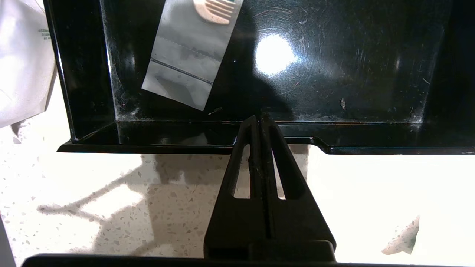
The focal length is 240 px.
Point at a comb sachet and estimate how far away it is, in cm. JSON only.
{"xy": [189, 55], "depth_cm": 14.0}
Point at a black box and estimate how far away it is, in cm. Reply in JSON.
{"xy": [333, 92], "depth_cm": 14.8}
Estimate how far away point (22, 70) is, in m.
0.129
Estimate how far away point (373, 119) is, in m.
0.153
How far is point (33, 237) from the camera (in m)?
0.188
